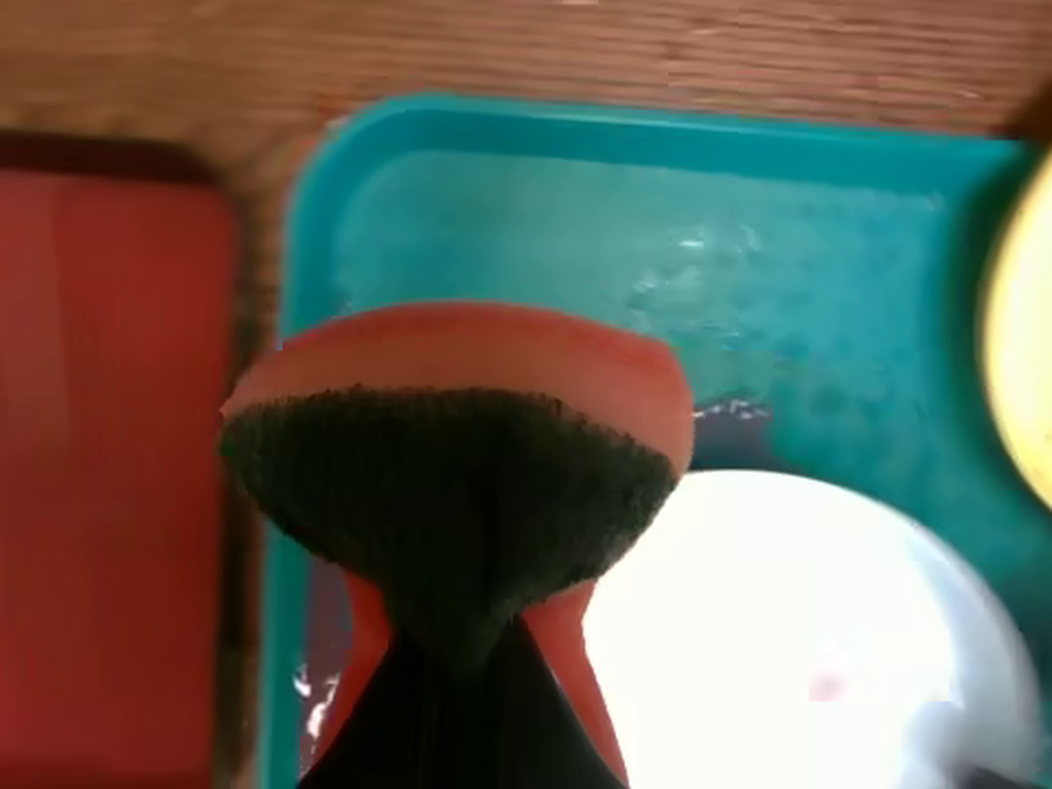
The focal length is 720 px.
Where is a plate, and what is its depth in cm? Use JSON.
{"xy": [805, 645], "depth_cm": 26.4}
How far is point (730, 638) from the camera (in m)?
0.264
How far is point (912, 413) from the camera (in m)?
0.255
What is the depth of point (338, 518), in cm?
7.9
